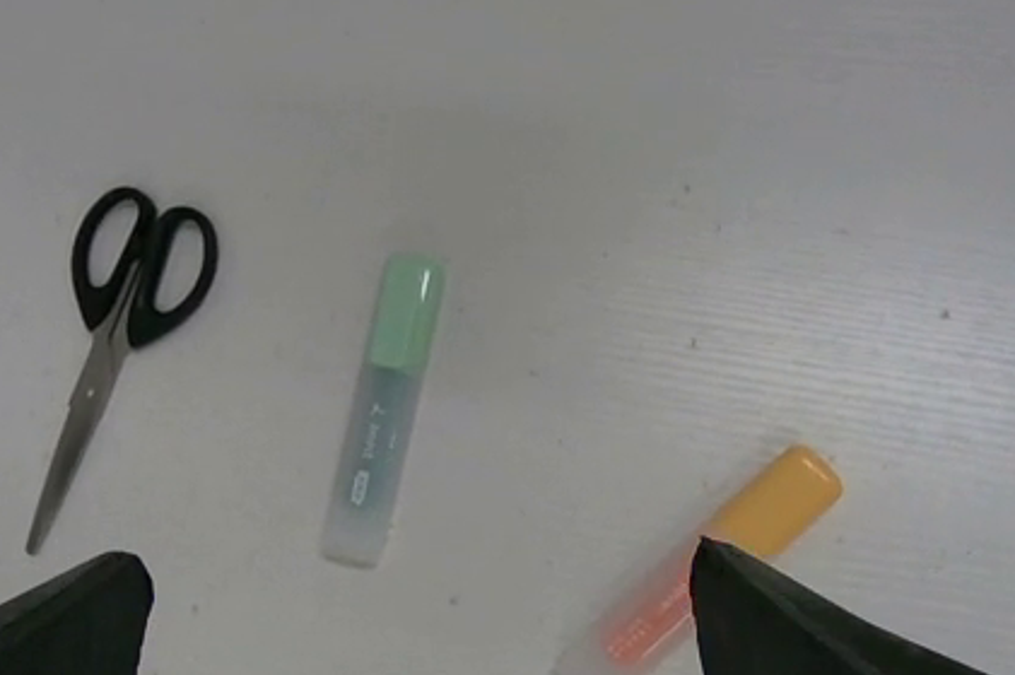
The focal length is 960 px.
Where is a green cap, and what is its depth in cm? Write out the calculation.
Pixel: (411, 292)
Edge pixels: (395, 367), (418, 256)
Size in pixels = sqrt((418 - 395)^2 + (367 - 256)^2) = 113 px
True size: about 4.4 cm
Depth = focal length * true size / size in pixels = 960 * 4.4 / 113 = 37.4 cm
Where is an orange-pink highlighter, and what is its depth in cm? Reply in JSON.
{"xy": [770, 512], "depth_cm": 32.4}
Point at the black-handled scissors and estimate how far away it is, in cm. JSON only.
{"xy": [121, 312], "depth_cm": 39.3}
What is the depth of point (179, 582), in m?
0.379
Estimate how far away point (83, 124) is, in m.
0.411
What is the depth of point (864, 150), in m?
0.346
